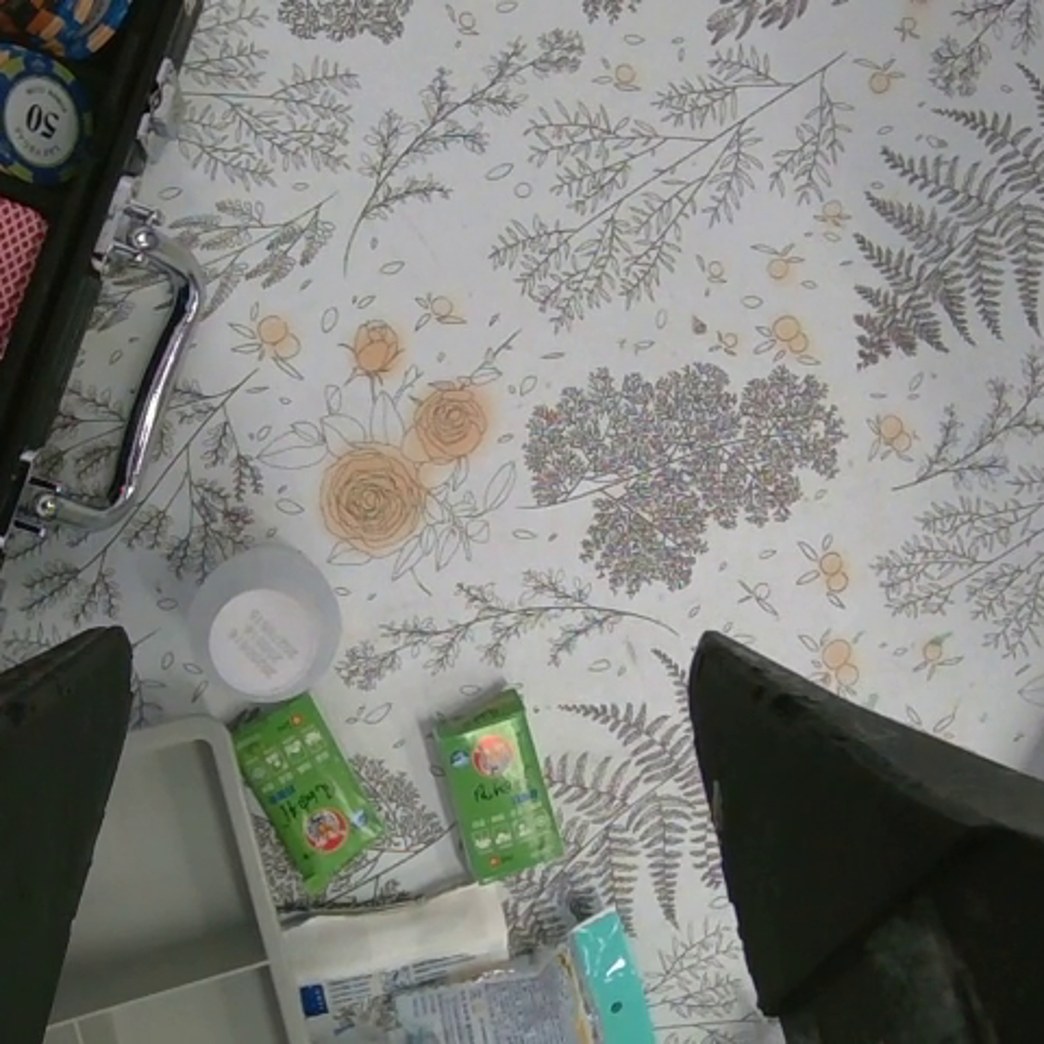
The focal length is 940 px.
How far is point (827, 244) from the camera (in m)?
0.374
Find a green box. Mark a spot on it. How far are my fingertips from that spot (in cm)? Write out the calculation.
Where the fingertips would meet: at (401, 650), depth ≈ 14.9 cm
Green box: at (496, 794), depth ≈ 34.2 cm
Forward = object depth - fingertip depth = 34.2 - 14.9 = 19.3 cm
Right of the fingertips ≈ 3.2 cm
Down from the fingertips ≈ 7.7 cm
Straight-line distance = √(forward² + right² + down²) = √(19.3² + 3.2² + 7.7²) = 21.0 cm
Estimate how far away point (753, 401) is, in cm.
37.1
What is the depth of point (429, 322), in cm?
35.3
